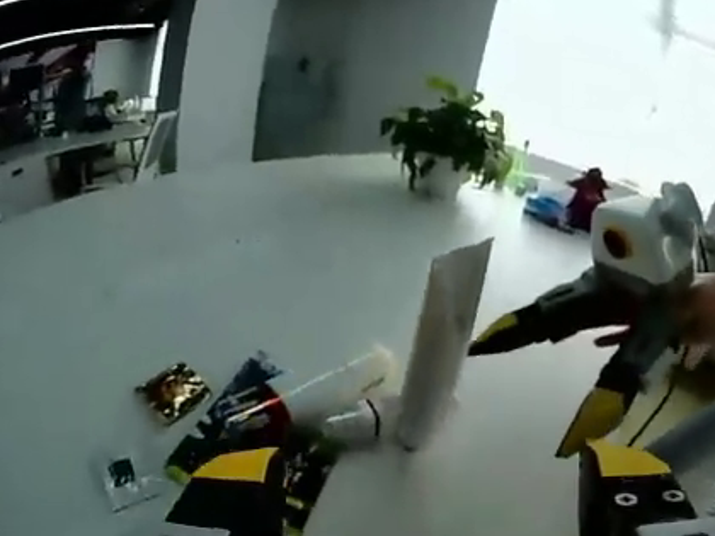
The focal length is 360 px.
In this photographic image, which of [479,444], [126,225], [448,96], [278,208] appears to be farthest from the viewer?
[448,96]

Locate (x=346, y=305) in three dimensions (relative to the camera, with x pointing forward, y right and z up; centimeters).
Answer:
(47.0, -1.5, -4.8)

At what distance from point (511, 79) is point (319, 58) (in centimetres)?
183.0

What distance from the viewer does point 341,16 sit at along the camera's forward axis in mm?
2767

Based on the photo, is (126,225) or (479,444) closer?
(479,444)

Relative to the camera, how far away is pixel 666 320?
0.180 meters

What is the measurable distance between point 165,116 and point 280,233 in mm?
1369

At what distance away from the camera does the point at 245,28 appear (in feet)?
7.721

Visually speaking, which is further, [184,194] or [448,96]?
[448,96]

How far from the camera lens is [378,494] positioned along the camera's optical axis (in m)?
0.235

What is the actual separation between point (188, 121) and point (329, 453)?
2.846 m

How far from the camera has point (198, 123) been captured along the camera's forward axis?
2.508 metres

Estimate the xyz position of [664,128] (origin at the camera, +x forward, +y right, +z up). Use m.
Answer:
(1.538, 1.873, 0.946)

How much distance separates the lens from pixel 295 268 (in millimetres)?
546

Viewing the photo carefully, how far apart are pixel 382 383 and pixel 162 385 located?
0.725 ft

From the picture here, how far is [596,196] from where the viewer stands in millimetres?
988

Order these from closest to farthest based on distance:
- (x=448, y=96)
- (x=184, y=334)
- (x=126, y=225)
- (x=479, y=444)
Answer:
(x=479, y=444)
(x=184, y=334)
(x=126, y=225)
(x=448, y=96)

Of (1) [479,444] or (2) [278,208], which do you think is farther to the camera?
(2) [278,208]

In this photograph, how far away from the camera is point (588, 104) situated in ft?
6.050

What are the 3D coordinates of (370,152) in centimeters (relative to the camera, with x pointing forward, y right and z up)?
(301.3, 8.5, 99.5)

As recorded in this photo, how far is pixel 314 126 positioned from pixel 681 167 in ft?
10.140

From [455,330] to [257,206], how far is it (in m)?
0.662

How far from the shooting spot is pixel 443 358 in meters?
0.200
